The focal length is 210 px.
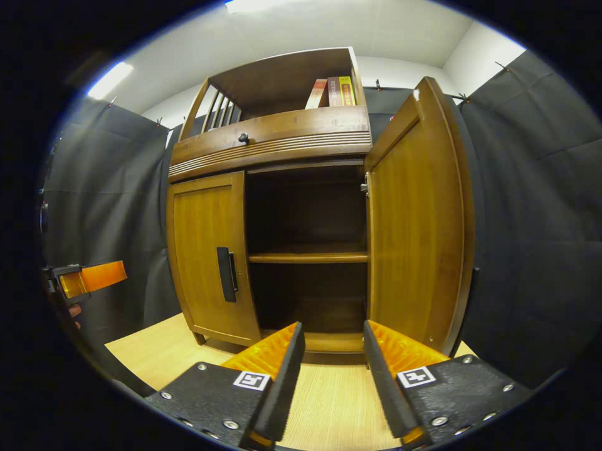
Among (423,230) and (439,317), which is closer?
(439,317)

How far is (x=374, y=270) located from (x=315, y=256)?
0.446 ft

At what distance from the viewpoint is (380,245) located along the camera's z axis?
317 mm

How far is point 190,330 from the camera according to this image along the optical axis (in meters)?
0.536

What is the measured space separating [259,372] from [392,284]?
8.87 inches

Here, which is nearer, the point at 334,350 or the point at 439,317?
the point at 439,317

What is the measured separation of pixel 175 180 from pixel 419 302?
0.638 metres

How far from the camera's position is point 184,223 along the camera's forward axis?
1.614 feet

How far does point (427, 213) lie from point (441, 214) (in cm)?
2.4

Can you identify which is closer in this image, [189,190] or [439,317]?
[439,317]

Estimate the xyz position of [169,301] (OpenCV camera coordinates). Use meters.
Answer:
(-0.913, 0.564, 1.049)

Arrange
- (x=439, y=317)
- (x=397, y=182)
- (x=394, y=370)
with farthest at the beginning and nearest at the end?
(x=397, y=182) > (x=439, y=317) > (x=394, y=370)

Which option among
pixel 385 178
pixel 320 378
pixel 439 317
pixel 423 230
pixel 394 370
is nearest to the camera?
pixel 394 370

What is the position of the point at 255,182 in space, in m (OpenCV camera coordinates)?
(-0.126, -0.132, 0.525)

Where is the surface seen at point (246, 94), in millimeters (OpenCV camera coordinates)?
(-288, -707, 741)

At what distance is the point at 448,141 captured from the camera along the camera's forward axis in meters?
0.100

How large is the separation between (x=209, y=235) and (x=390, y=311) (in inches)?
17.39

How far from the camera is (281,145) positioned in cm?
42.5

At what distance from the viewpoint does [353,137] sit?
0.383 m

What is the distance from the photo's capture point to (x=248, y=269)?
0.457m

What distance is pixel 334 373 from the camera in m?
0.420

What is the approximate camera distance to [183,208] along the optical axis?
49.3cm

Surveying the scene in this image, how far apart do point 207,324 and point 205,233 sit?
1.081 ft
